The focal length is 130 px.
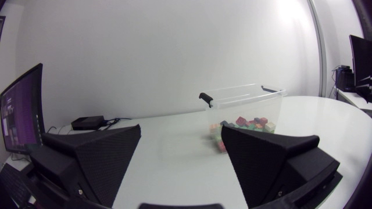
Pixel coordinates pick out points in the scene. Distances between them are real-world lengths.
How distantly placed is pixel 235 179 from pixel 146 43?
30.22 inches

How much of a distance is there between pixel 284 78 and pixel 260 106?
0.736m

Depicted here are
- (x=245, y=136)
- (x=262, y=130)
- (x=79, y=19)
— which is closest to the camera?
(x=245, y=136)

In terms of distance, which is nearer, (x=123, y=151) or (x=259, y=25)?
(x=123, y=151)

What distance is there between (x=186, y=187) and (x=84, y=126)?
2.422 feet

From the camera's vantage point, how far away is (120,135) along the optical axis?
7.7 centimetres

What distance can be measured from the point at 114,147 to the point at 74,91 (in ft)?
3.407

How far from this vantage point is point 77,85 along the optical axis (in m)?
0.757

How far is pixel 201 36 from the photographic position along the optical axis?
2.349 feet

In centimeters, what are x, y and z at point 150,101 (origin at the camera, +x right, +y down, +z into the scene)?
(-18.3, 4.5, 79.7)

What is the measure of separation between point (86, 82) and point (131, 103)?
385mm

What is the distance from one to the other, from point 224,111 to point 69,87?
1.069 meters

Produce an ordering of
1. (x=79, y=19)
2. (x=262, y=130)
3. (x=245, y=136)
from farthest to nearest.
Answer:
(x=79, y=19) → (x=262, y=130) → (x=245, y=136)

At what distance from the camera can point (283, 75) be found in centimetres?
77.3

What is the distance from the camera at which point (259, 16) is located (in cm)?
68.1

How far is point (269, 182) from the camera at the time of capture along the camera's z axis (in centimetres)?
4.5

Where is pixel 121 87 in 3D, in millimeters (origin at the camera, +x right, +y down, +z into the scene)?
(-374, -46, 771)

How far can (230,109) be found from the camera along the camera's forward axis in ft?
1.092

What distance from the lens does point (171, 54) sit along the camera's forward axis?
73.7 cm

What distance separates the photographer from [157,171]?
335mm

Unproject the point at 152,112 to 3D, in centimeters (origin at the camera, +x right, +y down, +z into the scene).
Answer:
(-17.6, 11.5, 81.1)

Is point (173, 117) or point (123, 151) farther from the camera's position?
point (173, 117)

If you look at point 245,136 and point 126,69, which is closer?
point 245,136
